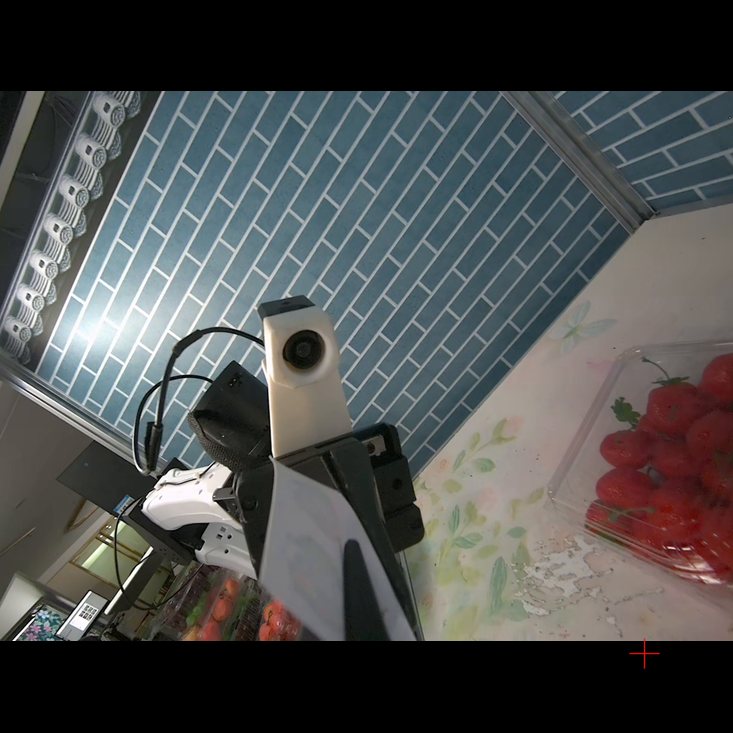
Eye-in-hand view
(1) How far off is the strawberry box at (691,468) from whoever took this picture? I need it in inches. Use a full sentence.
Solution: Seen from the camera, the strawberry box at (691,468) lies at a depth of 10.1 inches.
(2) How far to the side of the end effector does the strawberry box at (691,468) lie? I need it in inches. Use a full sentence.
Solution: Compared with the fingertips, the strawberry box at (691,468) sits off to the side by 11.6 inches right.
